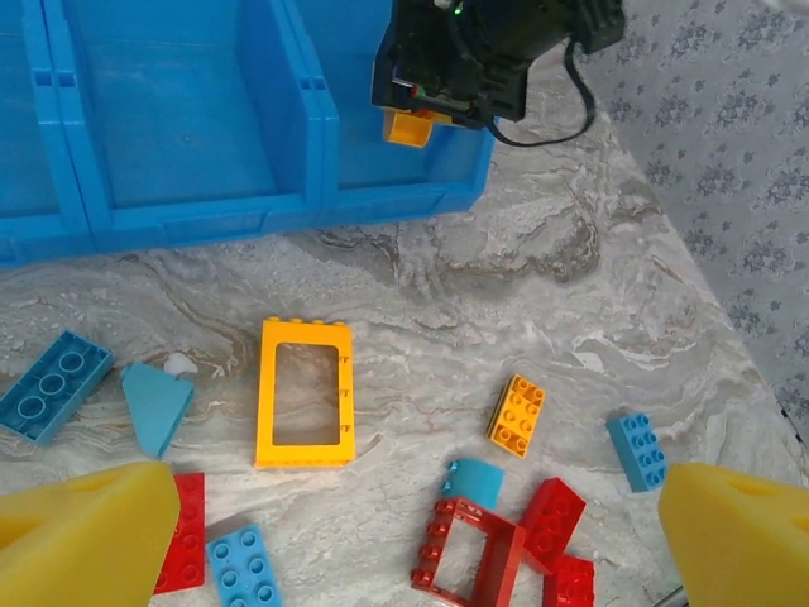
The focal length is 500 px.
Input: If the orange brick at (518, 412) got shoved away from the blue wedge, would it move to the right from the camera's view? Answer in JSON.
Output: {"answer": "yes"}
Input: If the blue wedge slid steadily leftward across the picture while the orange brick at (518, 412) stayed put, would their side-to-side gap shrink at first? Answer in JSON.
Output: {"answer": "no"}
